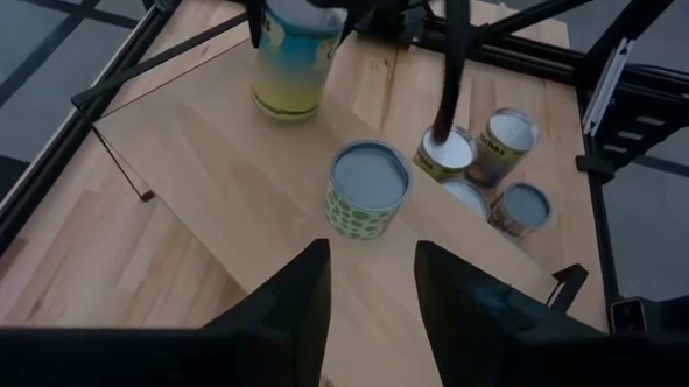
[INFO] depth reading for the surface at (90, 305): 40.4 centimetres
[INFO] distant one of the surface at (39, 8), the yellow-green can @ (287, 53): the surface at (39, 8)
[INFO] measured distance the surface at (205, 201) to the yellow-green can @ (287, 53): 14.2 centimetres
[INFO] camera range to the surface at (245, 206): 32.7 centimetres
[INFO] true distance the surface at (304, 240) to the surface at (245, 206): 6.0 centimetres
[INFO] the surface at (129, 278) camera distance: 42.4 centimetres
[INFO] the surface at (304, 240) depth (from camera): 31.9 centimetres
